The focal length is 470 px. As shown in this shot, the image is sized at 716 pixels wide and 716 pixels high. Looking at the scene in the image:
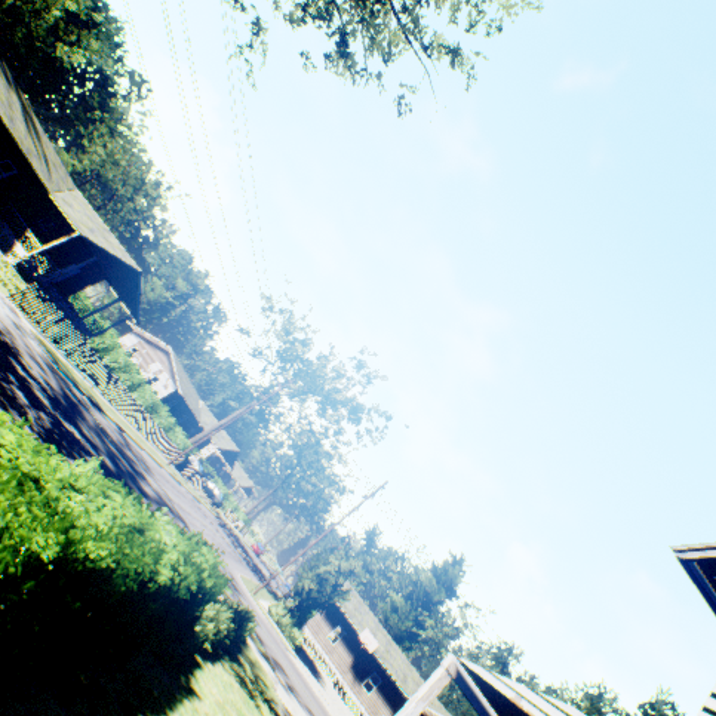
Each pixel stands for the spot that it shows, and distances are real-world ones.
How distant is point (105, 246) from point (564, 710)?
125 ft

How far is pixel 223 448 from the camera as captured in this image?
66421mm

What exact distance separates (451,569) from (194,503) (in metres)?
33.5

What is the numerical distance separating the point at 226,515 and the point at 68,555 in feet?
215

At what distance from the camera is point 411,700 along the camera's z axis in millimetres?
9500

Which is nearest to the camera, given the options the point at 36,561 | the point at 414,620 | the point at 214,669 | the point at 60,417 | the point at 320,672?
the point at 36,561

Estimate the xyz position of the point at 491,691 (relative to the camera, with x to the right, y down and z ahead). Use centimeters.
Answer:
(262, 650, 889)

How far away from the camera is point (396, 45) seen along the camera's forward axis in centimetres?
2303

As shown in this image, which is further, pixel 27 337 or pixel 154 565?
pixel 27 337

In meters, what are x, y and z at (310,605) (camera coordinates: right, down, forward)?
(-3.42, 18.81, 35.85)

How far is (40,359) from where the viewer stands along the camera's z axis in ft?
62.7

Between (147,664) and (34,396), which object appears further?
(34,396)

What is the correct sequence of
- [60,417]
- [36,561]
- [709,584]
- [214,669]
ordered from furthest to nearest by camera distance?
[60,417], [214,669], [709,584], [36,561]

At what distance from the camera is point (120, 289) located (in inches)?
1560

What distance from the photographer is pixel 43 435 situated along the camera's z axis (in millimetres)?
12564

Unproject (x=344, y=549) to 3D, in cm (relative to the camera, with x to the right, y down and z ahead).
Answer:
(-82, 1412, 3468)

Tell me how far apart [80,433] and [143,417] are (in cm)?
1897

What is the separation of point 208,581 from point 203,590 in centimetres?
16

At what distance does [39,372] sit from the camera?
1716 cm

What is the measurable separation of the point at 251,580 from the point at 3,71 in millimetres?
38486

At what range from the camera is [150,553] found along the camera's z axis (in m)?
5.33

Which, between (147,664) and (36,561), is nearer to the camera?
(36,561)

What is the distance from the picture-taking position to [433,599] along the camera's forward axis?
5584cm
